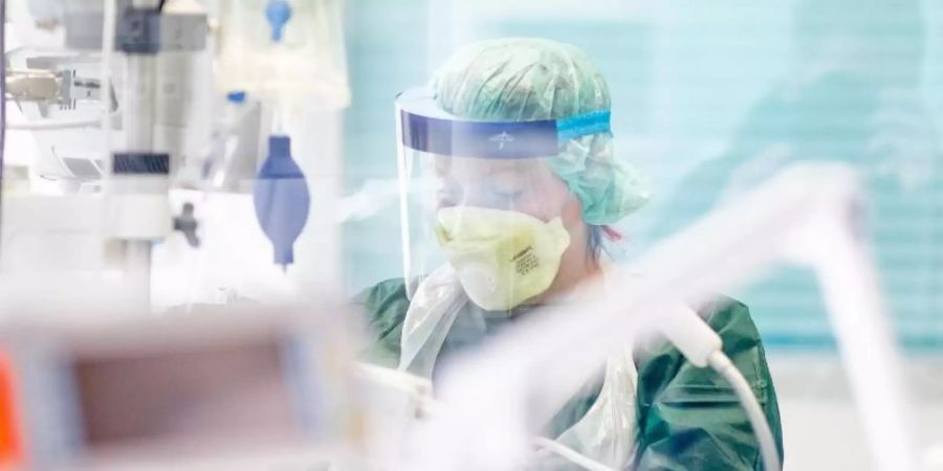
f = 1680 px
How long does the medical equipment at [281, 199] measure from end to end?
0.15 meters
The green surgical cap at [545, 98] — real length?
0.26 meters
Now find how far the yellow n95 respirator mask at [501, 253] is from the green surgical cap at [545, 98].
0.18 meters
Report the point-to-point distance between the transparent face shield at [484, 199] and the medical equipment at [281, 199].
0.24 meters
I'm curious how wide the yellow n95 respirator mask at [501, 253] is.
0.14 meters
